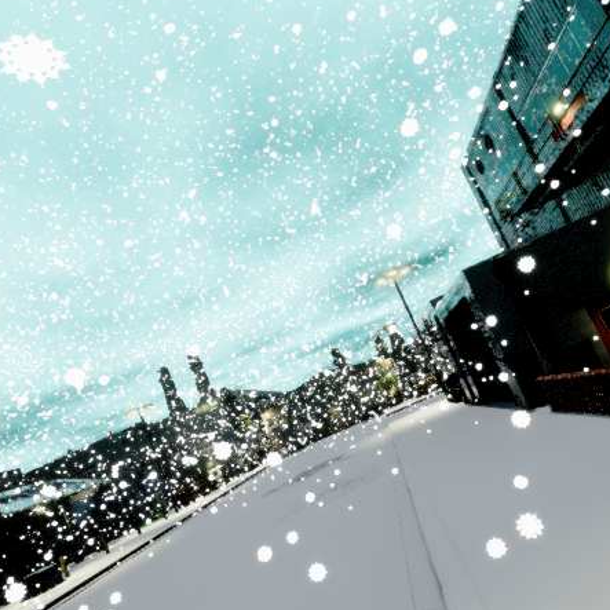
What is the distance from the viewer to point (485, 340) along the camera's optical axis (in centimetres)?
1539

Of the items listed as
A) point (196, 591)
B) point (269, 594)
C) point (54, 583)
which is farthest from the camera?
point (54, 583)

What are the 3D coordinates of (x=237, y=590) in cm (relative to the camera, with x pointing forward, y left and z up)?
(893, 143, -613)

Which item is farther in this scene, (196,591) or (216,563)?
(216,563)

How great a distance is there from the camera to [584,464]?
21.1ft

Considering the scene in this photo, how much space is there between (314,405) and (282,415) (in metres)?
5.64

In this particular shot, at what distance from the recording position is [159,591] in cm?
1209

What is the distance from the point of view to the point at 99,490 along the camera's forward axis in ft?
155

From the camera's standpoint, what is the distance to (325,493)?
16002 millimetres

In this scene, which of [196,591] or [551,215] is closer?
[196,591]

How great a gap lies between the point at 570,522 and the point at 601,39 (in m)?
17.7

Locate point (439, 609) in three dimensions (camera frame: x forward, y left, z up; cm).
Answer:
(456, -154, -348)

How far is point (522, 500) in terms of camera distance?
240 inches

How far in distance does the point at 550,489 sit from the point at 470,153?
94.0ft

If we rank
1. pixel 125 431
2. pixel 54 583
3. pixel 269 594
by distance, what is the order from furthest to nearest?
pixel 125 431 > pixel 54 583 > pixel 269 594

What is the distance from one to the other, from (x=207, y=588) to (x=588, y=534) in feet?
29.7

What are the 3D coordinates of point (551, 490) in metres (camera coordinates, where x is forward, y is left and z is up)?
(5.96, -3.64, -2.76)

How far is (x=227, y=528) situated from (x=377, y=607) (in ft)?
48.0

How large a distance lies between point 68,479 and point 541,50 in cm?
5414

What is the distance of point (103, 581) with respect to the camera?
1861 cm

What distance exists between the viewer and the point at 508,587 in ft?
13.2

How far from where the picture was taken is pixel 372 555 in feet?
24.2
